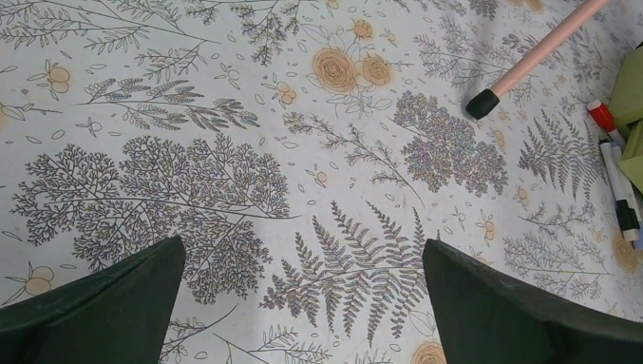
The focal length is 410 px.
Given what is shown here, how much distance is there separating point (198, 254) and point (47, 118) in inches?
4.52

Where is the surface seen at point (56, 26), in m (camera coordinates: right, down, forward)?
(-0.160, -0.094, 0.242)

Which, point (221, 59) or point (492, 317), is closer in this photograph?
point (492, 317)

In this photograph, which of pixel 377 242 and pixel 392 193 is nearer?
pixel 377 242

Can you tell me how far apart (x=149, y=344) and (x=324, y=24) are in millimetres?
290

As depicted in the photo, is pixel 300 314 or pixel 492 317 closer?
pixel 492 317

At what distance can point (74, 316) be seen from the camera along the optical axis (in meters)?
0.08

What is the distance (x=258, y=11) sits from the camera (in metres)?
0.31

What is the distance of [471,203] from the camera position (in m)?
0.35

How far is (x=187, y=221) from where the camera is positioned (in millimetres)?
243

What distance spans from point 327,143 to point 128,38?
0.493 feet

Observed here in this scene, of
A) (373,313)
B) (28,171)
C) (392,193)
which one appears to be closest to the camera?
(28,171)

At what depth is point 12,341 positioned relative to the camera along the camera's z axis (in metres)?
0.06

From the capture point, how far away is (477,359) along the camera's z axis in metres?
0.10

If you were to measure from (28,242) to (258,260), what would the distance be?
4.91 inches

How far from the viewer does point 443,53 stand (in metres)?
0.40

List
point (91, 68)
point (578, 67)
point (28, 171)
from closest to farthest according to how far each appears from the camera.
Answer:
point (28, 171), point (91, 68), point (578, 67)

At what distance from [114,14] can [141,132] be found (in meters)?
0.08

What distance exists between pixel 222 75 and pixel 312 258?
0.458 ft

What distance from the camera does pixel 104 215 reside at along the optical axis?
0.734 feet

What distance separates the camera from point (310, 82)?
0.32 metres

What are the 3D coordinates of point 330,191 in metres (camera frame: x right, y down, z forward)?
(0.006, 0.007, 0.295)

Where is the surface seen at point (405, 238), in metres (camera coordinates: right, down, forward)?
(0.063, 0.043, 0.313)
